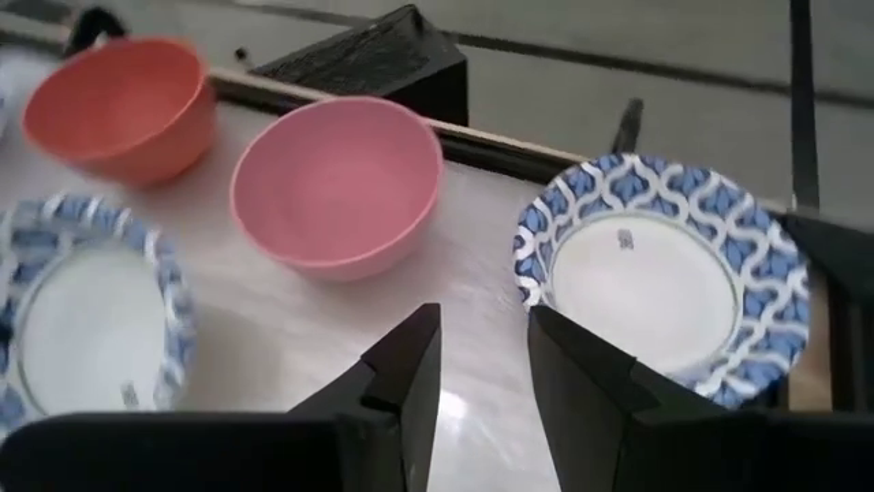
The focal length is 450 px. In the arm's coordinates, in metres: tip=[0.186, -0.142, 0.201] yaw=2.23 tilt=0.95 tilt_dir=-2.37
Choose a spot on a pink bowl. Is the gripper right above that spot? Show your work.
Pink bowl: at (335, 185)
Going straight down, the gripper lands at: (507, 453)
Offset right in the picture ≈ -0.128 m
Offset up in the picture ≈ 0.208 m
Picture right, in the arm's axes = (cos(yaw), sin(yaw)) = (cos(2.23), sin(2.23)) = (-0.612, 0.790)
Picture up, in the arm's axes = (-sin(yaw), cos(yaw)) = (-0.790, -0.612)
Move = offset right · picture right + offset up · picture up = -0.128 · (-0.612, 0.790) + 0.208 · (-0.790, -0.612) = (-0.086, -0.228) m
Goal = tip + move = (0.186, -0.142) + (-0.086, -0.228) = (0.100, -0.370) m
Distance to move = √((-0.086)² + (-0.228)²) = 0.244 m
Lined up (within 0.02 m)? 0.244 ≥ 0.02, so no
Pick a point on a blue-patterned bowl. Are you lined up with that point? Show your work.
Blue-patterned bowl: at (653, 253)
Going straight down, the gripper lands at: (507, 453)
Offset right in the picture ≈ 0.116 m
Offset up in the picture ≈ 0.135 m
Picture right, in the arm's axes = (cos(yaw), sin(yaw)) = (cos(2.23), sin(2.23)) = (-0.612, 0.790)
Picture up, in the arm's axes = (-sin(yaw), cos(yaw)) = (-0.790, -0.612)
Move = offset right · picture right + offset up · picture up = 0.116 · (-0.612, 0.790) + 0.135 · (-0.790, -0.612) = (-0.178, 0.009) m
Goal = tip + move = (0.186, -0.142) + (-0.178, 0.009) = (0.008, -0.133) m
Distance to move = √((-0.178)² + 0.009²) = 0.178 m
Lined up (within 0.02 m)? 0.178 ≥ 0.02, so no
